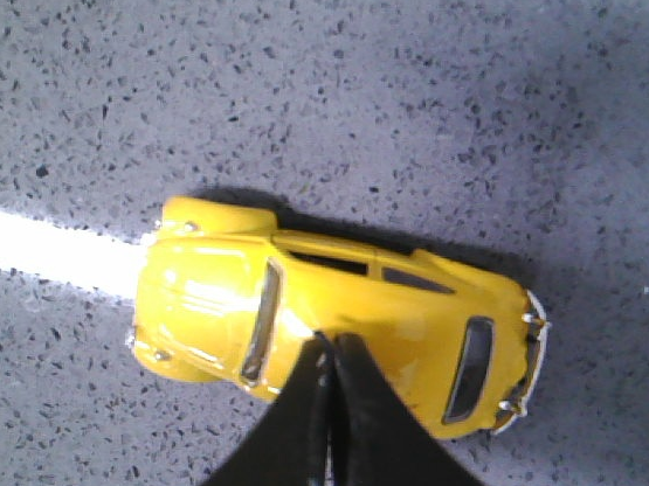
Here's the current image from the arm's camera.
**Question:** What distance separates the spot at 173,4 from the camera, in cm? Roughly is fine.
**Answer:** I'd say 16 cm.

**Question:** What's the depth of the spot at 430,206 in this frame, in cm? Roughly is fine.
**Answer:** 16 cm from the camera.

**Question:** distance camera the spot at 187,97
Report lengths in cm. Roughly is fine.
**Answer:** 16 cm from the camera.

**Question:** What's the depth to the spot at 222,117, in cm? Roughly is fine.
**Answer:** Maybe 16 cm.

**Question:** What is the direct line distance between the spot at 187,97 and the spot at 349,144, in cm? Roughly is fine.
**Answer:** Around 5 cm.

